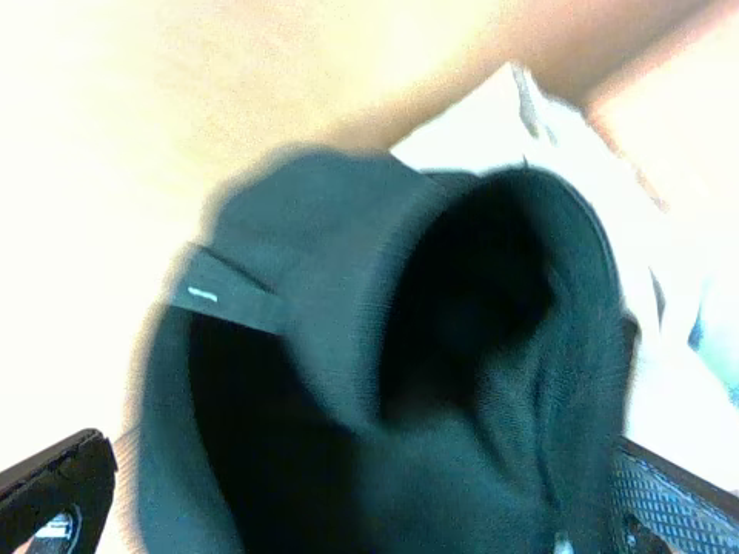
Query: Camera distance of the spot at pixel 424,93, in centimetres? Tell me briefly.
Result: The depth is 32.5 cm.
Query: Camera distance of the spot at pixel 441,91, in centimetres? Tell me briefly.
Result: The depth is 32.9 cm.
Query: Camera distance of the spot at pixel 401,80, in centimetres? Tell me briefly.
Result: The depth is 30.9 cm.
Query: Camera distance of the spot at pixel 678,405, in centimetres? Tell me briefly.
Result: The depth is 23.0 cm.
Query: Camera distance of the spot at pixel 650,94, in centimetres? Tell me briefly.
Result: The depth is 34.0 cm.
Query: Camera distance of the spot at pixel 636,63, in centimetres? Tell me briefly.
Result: The depth is 35.3 cm.
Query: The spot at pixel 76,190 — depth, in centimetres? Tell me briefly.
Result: Looks like 27.7 cm.
